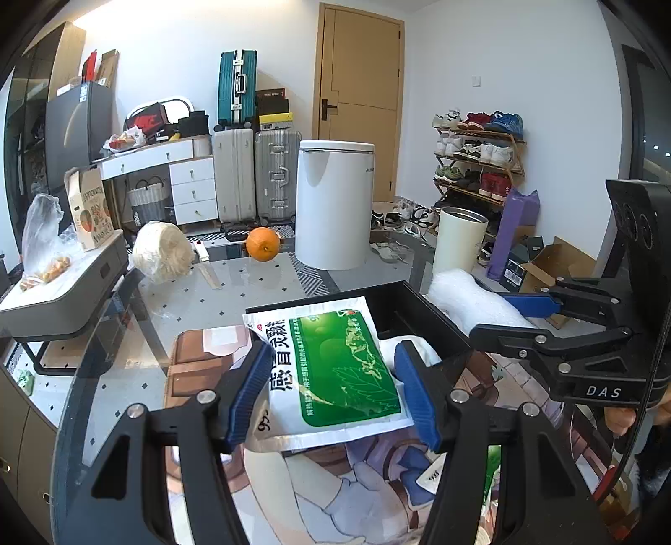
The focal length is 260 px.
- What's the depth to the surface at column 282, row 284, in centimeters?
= 41.0
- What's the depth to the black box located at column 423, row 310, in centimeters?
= 25.3
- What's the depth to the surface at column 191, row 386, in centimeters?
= 22.0
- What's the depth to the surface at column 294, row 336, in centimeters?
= 11.7
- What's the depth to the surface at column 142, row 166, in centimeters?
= 135.2
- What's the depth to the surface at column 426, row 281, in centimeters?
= 43.7
